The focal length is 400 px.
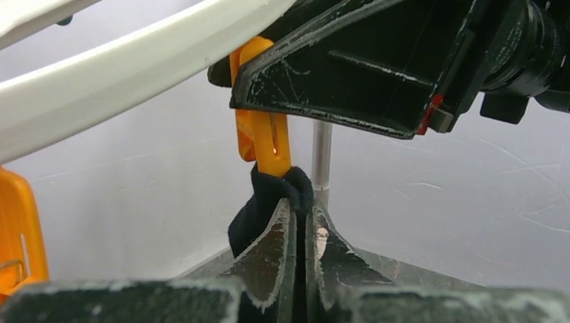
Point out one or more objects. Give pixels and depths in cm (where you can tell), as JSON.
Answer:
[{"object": "white hanger", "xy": [95, 92]}, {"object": "orange clip", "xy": [266, 133], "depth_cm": 14.5}]

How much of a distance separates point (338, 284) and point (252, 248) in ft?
0.099

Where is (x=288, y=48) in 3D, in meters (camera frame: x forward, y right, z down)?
(0.130, 0.001, -0.037)

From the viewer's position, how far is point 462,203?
76.8 cm

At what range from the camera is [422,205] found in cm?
81.2

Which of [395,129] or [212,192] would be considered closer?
[395,129]

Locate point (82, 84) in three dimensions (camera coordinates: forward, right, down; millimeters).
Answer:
(87, -43, -17)

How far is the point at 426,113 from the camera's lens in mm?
161

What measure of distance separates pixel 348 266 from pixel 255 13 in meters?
0.079

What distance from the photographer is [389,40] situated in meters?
0.145

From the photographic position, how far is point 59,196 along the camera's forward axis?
0.555 meters

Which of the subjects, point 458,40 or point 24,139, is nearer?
point 24,139

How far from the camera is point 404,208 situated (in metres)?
0.833

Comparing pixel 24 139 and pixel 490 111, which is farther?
pixel 490 111

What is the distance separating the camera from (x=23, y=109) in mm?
83

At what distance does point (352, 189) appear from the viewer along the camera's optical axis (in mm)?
890

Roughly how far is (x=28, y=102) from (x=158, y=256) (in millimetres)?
682

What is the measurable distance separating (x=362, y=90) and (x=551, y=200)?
70.6 centimetres
